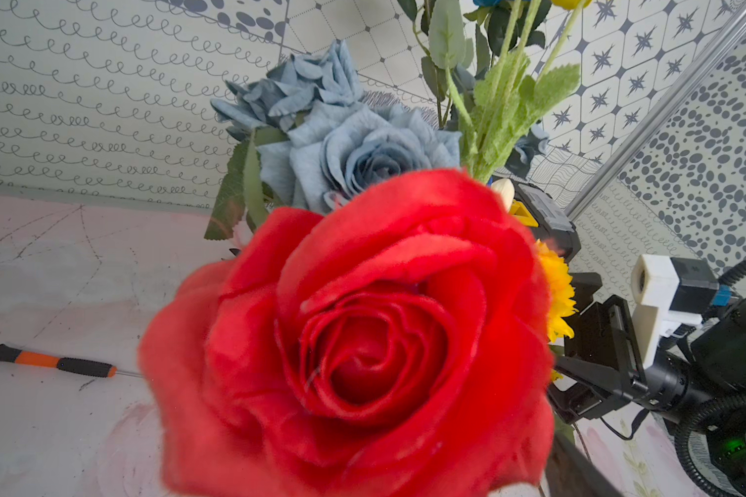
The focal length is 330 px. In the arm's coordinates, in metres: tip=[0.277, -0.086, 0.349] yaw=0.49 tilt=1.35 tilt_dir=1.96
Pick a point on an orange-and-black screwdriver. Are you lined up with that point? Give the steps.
Orange-and-black screwdriver: pixel (54, 362)
Spot straight below the gripper: (417, 454)
Gap right in the picture ≈ -0.258 m
Gap up in the picture ≈ 0.154 m
Picture right, in the arm's axes = (cos(yaw), sin(yaw)) = (cos(0.49), sin(0.49)) = (0.882, 0.471)
Picture up, in the arm's axes = (-sin(yaw), cos(yaw)) = (-0.471, 0.882)
Move = gap right · picture right + gap up · picture up = -0.258 · (0.882, 0.471) + 0.154 · (-0.471, 0.882) = (-0.300, 0.014) m
Goal = tip + move = (0.277, -0.086) + (-0.300, 0.014) = (-0.023, -0.072) m
Distance to move = √((-0.300)² + 0.014²) = 0.300 m
Lined up (within 0.02 m)? 0.300 ≥ 0.02, so no
